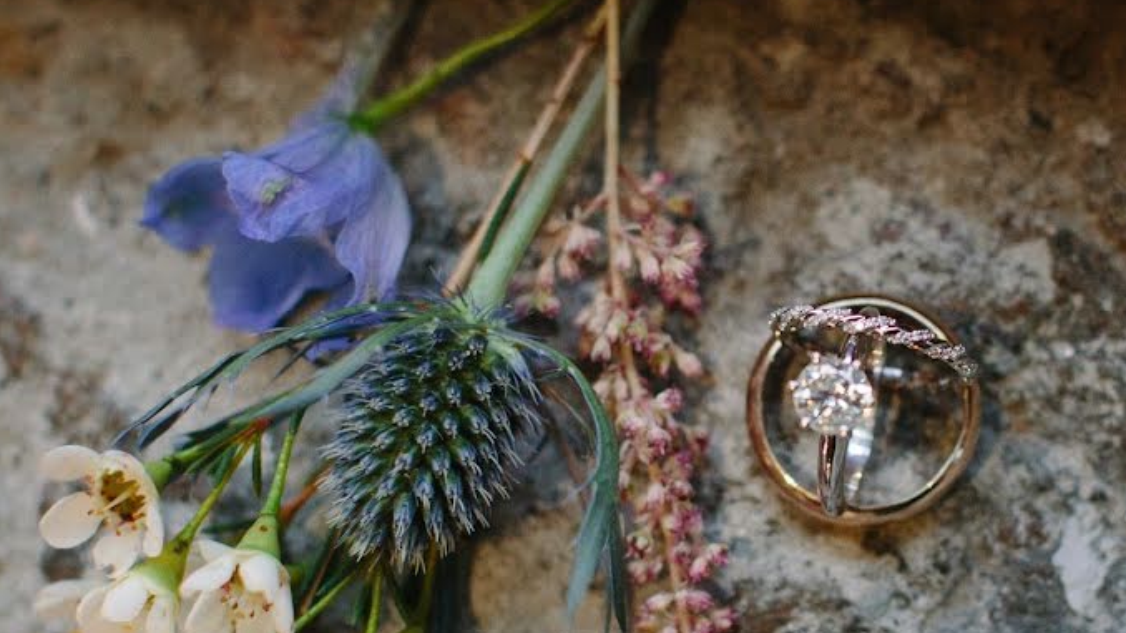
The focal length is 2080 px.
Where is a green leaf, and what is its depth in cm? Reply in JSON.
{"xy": [598, 507], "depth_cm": 17.8}
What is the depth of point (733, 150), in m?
0.20
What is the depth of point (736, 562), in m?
0.20
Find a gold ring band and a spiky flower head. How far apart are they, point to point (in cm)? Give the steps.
Gold ring band: at (776, 394), depth ≈ 19.9 cm
Spiky flower head: at (427, 441), depth ≈ 18.2 cm
Difference across the image ≈ 3.1 cm
Depth difference = 19.9 − 18.2 = 1.7 cm
Distance = √(difference across the image² + depth difference²) = √(3.1² + 1.7²) = 3.5 cm
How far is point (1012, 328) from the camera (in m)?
0.20
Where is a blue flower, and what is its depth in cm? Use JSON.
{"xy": [288, 218], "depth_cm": 19.0}
